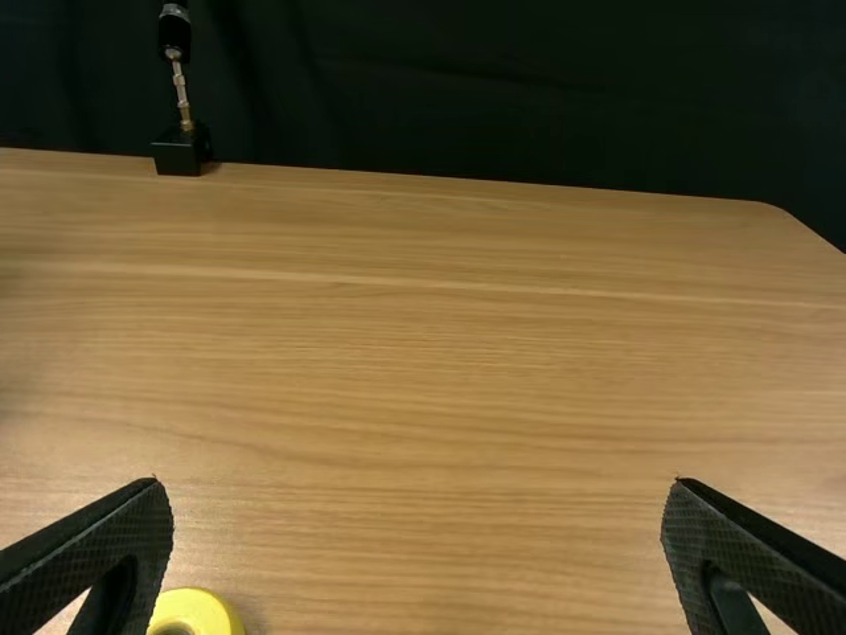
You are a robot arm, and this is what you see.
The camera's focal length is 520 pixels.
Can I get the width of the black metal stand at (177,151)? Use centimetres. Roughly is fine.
6
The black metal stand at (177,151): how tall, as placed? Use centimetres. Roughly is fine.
3
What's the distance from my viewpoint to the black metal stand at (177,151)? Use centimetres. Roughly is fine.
54
